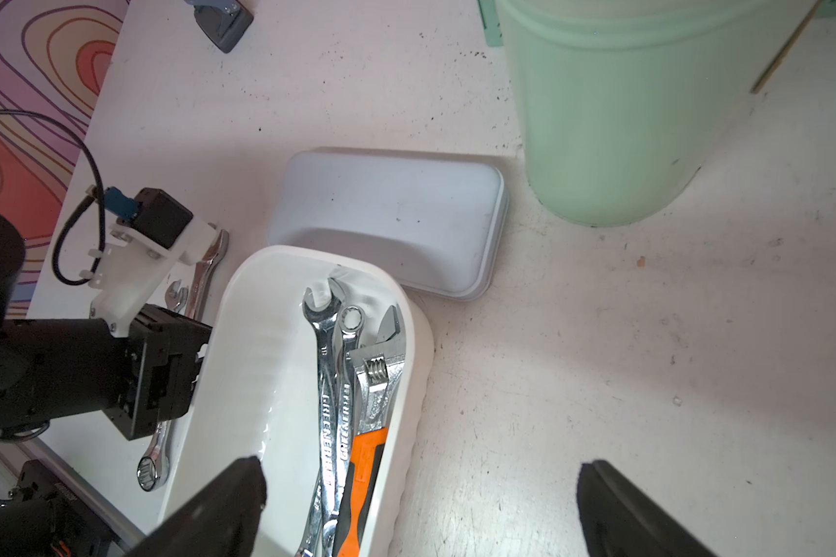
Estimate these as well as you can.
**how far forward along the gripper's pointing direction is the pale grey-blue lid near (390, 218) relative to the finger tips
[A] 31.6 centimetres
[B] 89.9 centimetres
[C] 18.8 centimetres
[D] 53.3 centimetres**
C

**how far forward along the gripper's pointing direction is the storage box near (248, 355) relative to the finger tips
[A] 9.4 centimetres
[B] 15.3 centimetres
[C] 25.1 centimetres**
B

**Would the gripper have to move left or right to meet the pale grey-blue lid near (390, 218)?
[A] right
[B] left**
B

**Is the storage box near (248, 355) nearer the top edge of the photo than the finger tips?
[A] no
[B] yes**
B

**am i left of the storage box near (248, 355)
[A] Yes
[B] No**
B

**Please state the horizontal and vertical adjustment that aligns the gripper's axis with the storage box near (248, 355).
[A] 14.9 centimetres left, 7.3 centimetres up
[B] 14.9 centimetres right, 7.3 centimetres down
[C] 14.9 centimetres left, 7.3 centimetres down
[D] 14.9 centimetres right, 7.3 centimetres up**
C

